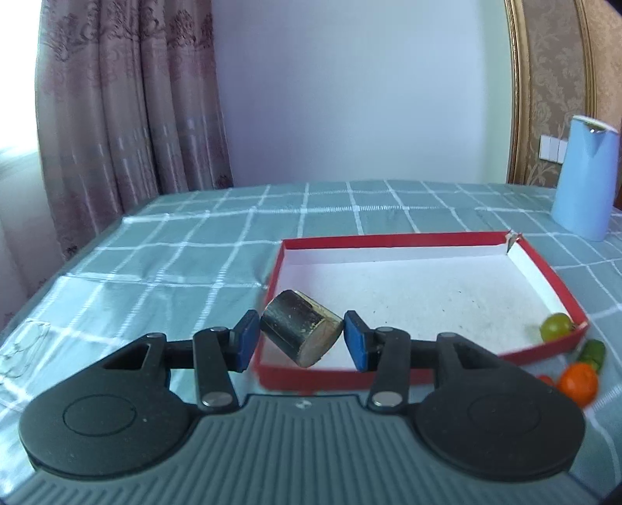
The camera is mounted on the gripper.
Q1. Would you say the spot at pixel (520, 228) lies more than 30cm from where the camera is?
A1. Yes

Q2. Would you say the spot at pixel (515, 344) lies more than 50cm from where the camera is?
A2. No

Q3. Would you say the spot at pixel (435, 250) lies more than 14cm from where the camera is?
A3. Yes

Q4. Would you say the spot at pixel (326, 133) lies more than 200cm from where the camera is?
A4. No

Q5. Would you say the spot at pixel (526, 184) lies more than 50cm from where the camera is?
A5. Yes

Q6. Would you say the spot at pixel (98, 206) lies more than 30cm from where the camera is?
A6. Yes

